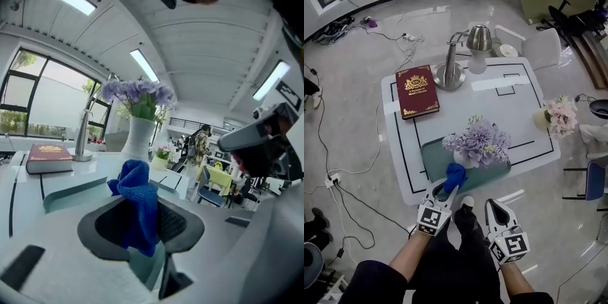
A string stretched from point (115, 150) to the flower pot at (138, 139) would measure 2.6 meters.
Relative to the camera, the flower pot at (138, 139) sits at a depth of 0.2 meters.
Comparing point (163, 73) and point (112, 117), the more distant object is point (112, 117).
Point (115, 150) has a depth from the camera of 2.6 meters.
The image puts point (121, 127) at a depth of 3.1 meters.
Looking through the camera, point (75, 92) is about 1.8 meters away.
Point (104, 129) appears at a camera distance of 3.2 meters.
